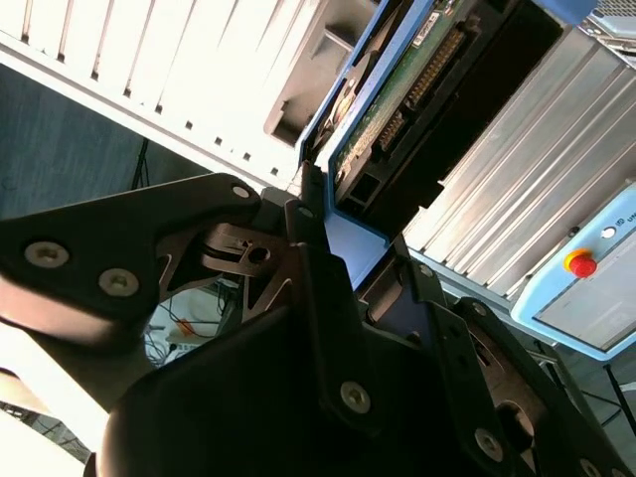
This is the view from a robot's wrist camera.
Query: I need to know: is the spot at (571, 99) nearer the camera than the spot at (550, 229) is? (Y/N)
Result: Y
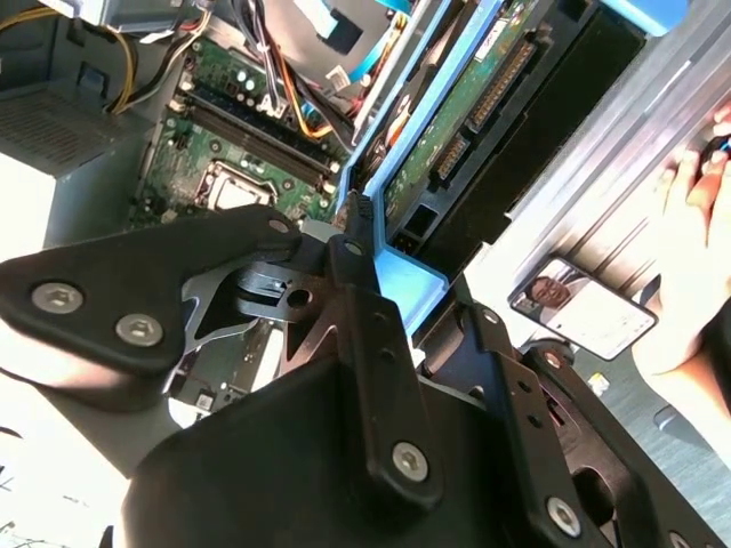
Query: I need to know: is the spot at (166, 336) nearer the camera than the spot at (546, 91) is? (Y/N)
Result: Y
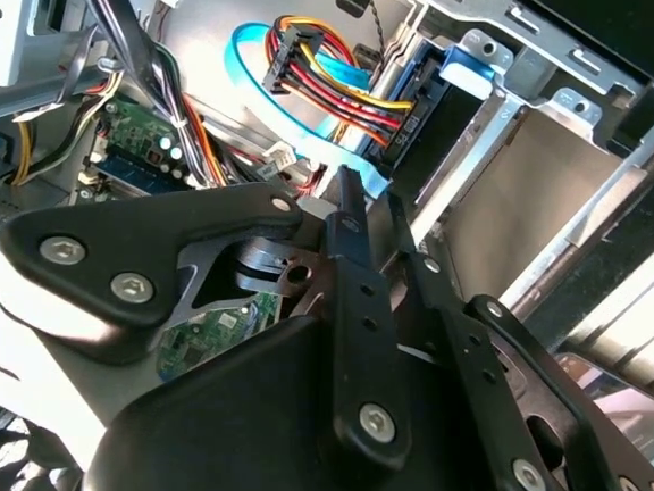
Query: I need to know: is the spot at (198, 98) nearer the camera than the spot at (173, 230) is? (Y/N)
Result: N
